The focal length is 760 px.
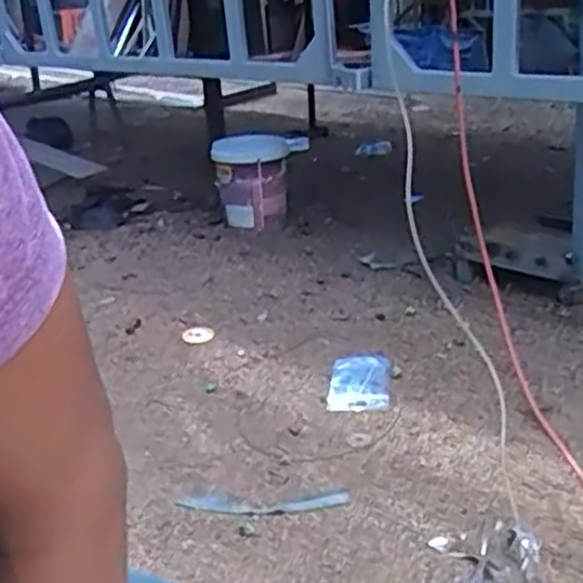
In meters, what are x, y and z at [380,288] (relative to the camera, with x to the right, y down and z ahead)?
(0.273, -0.011, 2.314)

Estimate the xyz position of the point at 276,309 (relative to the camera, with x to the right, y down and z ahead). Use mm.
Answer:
(-44, 54, 2266)

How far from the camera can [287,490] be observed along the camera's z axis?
151.9cm

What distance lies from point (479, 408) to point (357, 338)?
46.6cm

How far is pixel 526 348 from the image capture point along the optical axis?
198.1 cm

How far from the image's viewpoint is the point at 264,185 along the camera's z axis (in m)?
2.800

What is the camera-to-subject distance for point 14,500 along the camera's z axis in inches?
11.94

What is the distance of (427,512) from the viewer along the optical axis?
1413mm

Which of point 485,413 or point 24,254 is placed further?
point 485,413

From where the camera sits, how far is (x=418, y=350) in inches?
78.89

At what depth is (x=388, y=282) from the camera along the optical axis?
2344 mm

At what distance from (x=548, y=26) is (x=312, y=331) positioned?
1.072 metres

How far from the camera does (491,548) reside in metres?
1.274

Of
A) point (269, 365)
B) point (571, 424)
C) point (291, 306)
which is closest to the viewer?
point (571, 424)

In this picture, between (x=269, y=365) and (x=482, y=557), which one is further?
(x=269, y=365)

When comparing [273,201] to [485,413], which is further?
[273,201]

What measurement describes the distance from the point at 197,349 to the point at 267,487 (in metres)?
0.633

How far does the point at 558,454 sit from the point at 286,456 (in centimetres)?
55.7

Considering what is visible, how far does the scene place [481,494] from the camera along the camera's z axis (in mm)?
1446

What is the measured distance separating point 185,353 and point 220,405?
11.44 inches

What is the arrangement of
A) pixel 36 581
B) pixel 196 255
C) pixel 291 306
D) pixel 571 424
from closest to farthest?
pixel 36 581, pixel 571 424, pixel 291 306, pixel 196 255

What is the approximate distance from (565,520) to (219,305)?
4.127 ft

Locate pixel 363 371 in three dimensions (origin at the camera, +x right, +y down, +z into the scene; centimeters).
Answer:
(18.3, 20.0, 190.5)
